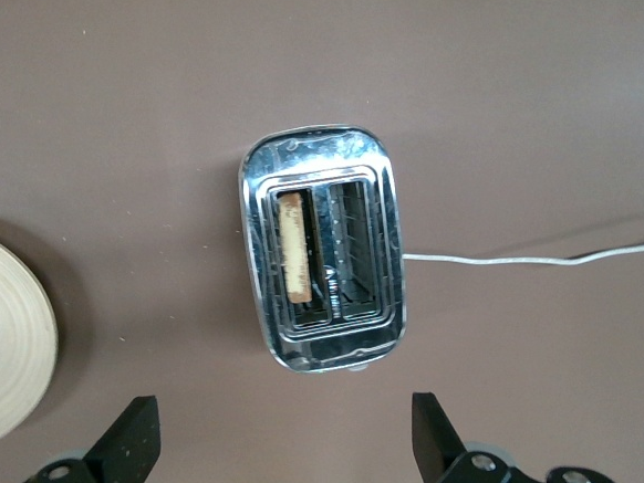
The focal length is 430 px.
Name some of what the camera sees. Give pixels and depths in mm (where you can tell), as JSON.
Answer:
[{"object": "toaster", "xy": [323, 249], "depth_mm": 425}, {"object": "bread", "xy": [293, 262], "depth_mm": 425}, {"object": "white cord", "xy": [533, 260]}]

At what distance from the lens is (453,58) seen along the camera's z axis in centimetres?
59.8

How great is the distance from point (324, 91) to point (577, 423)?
2.204 feet

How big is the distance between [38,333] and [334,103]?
18.93 inches

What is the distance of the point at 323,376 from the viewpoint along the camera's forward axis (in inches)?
24.91

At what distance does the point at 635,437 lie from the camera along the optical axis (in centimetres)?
73.0

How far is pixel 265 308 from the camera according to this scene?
0.425 metres

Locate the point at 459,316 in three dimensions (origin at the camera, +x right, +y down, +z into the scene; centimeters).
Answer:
(20.9, 11.5, 65.2)

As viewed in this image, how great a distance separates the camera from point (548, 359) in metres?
0.685

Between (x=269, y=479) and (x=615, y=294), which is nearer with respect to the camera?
(x=269, y=479)

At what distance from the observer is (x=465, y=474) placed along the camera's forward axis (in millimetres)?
100

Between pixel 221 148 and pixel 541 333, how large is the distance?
561 millimetres

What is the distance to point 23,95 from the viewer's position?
1.724 feet

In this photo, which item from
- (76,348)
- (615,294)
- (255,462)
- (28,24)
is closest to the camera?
(28,24)

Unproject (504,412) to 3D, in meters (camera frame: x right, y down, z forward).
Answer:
(0.292, 0.276, 0.686)

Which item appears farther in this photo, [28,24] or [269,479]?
[269,479]

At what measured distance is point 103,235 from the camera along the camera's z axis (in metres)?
0.561

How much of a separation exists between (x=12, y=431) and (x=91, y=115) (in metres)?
0.451
